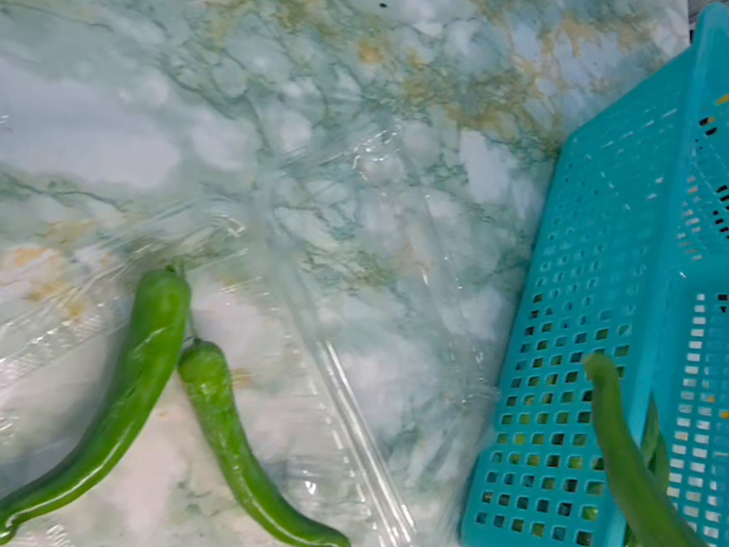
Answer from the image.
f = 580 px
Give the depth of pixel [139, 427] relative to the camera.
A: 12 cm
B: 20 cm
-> B
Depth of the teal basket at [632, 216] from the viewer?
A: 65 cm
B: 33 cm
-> B
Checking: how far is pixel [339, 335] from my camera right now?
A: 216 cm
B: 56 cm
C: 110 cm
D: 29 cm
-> D
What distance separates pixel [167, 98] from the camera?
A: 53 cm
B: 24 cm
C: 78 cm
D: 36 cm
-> B
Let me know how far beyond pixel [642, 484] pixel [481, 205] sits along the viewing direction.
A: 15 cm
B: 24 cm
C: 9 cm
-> A
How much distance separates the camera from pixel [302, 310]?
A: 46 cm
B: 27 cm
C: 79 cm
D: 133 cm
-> B
